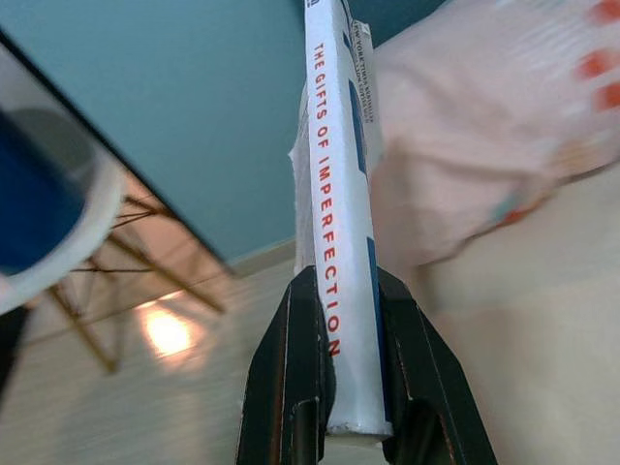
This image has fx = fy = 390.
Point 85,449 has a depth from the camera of 0.956 metres.
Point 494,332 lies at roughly 0.322 metres from the camera.
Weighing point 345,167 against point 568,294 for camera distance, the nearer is point 345,167.
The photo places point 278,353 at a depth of 0.072 metres.
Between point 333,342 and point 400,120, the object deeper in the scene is point 400,120.
